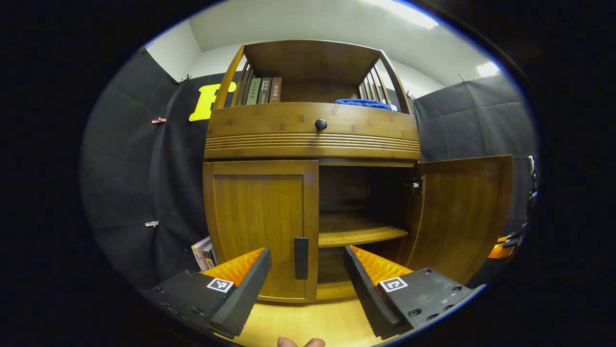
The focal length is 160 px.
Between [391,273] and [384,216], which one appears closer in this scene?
[391,273]

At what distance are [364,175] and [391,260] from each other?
45.2 centimetres

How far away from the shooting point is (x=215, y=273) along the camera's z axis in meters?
0.079

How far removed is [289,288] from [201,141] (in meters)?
0.874

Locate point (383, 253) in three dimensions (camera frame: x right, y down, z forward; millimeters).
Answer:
(301, 339, 476)

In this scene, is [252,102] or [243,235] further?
[252,102]

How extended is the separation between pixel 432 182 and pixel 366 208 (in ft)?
1.399

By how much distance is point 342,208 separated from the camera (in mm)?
695

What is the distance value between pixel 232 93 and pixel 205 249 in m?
0.939

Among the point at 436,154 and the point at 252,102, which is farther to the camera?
the point at 436,154

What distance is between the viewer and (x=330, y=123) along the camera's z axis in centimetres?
33.0

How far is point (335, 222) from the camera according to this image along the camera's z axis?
0.517 meters

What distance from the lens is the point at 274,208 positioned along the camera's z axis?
0.327 meters

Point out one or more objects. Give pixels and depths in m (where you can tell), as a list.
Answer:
- table (299, 323)
- cloth (364, 102): 0.415 m
- handle (301, 258): 0.304 m
- shoe cabinet (313, 145): 0.327 m
- shelf (359, 231): 0.413 m

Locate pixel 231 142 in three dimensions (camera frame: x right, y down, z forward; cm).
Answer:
(-17.3, -9.0, 31.9)

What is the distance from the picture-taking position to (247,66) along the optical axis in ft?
1.526

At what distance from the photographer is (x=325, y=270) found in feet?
1.876

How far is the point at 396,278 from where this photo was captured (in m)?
0.065
